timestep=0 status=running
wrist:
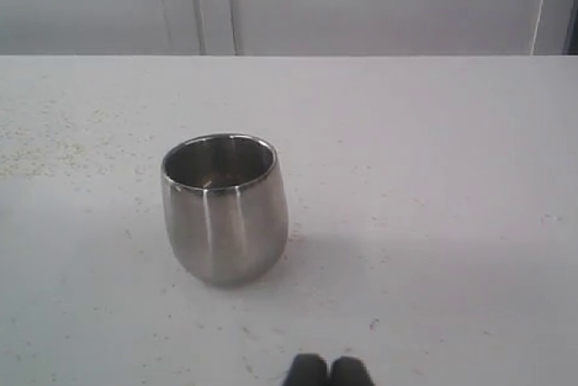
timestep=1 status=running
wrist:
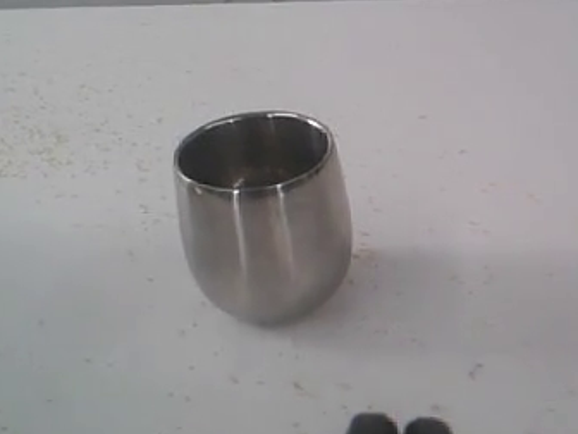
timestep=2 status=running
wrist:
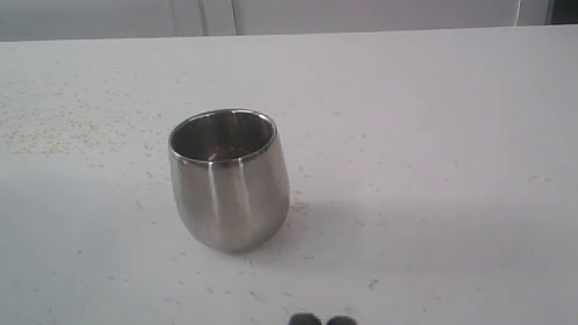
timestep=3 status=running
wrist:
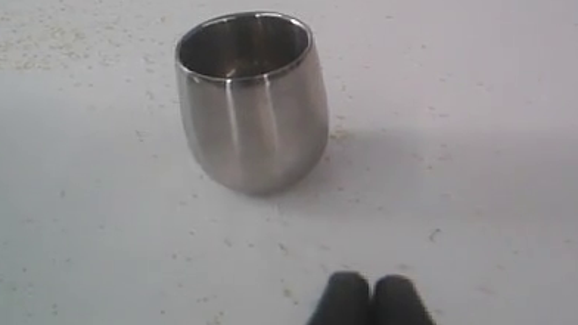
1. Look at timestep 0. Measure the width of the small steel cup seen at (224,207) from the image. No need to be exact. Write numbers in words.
seventy-five millimetres
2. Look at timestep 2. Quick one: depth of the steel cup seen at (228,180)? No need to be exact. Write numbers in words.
three hundred fifty-two millimetres
